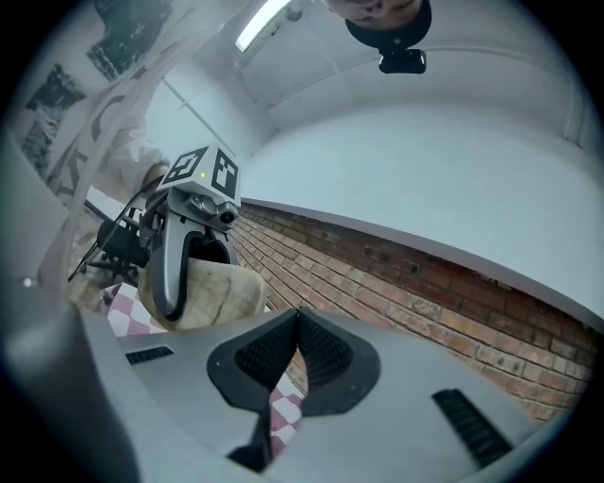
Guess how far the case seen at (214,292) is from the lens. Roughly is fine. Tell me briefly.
Its depth is about 0.10 m.
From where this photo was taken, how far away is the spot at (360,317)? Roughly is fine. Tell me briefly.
The spot at (360,317) sits about 0.46 m away.
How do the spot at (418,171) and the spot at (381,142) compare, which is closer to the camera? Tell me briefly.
That's the spot at (418,171).
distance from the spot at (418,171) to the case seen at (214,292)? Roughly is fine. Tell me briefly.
The distance is about 0.73 m.
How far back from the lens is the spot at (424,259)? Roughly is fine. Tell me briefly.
It's roughly 0.44 m from the lens.
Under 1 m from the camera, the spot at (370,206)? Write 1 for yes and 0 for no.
1
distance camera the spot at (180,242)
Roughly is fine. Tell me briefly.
About 0.11 m.
